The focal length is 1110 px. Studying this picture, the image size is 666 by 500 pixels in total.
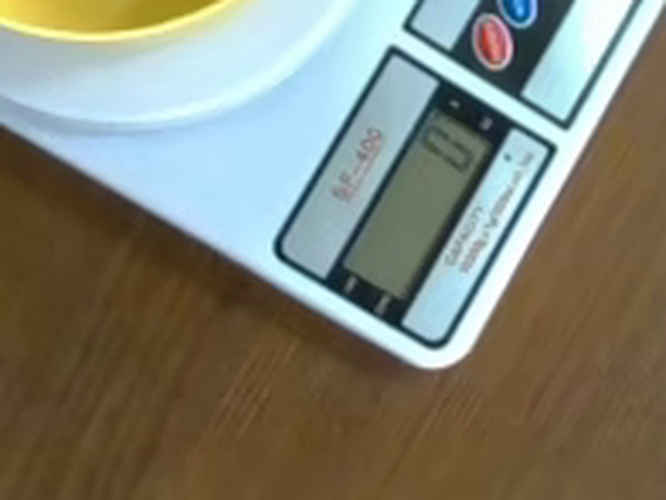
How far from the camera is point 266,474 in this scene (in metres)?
0.32

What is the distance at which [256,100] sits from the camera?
308 millimetres

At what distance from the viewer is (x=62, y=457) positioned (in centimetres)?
32.1

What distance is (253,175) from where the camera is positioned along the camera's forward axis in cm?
30.7

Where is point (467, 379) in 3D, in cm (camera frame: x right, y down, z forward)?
(4.0, 3.8, 32.2)

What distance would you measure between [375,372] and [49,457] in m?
0.10

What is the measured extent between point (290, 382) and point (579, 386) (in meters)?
0.09

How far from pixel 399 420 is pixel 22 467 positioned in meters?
0.11

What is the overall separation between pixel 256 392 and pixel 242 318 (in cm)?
2.2

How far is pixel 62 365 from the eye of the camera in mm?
325

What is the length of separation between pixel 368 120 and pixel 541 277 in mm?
70

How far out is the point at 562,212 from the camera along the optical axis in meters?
0.33

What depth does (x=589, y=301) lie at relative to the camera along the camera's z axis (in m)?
0.33

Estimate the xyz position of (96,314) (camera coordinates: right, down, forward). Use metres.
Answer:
(-0.069, 0.019, 0.326)

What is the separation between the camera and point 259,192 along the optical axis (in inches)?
12.07

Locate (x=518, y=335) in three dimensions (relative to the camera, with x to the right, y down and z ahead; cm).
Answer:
(5.5, 2.5, 32.4)

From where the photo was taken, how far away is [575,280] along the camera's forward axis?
0.33 meters
